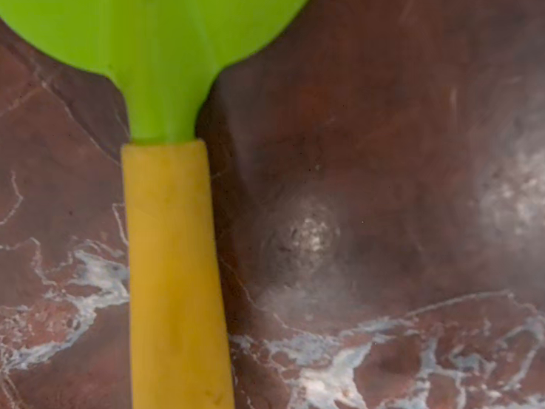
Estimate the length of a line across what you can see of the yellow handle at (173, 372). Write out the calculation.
Actual size ≈ 2.2 cm
Edge pixels: (132, 376), (230, 368)
Apparent size = sqrt((230 - 132)^2 + (376 - 368)^2) = 98 px
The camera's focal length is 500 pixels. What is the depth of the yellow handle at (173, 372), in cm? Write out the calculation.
Depth = focal length * actual size / apparent size = 500 * 2.2 / 98 = 11.2 cm
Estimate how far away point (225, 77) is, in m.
0.100
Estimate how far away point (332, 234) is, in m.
0.110
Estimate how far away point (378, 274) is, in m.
0.112
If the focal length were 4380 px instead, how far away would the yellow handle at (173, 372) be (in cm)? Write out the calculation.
Depth = focal length * actual size / apparent size = 4380 * 2.2 / 98 = 98.3 cm
